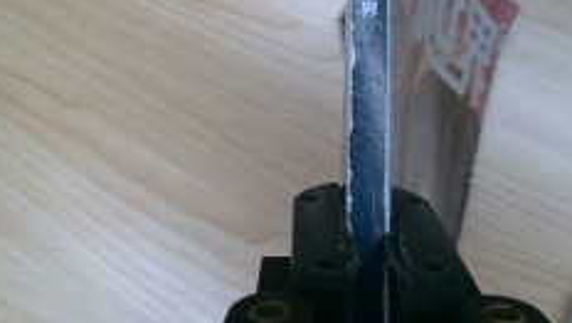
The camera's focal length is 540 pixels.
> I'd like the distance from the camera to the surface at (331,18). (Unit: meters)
0.280
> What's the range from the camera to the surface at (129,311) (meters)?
0.280
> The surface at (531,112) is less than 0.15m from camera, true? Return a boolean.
False
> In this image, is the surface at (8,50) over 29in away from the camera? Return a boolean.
False
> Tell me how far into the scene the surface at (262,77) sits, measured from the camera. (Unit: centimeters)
28.3
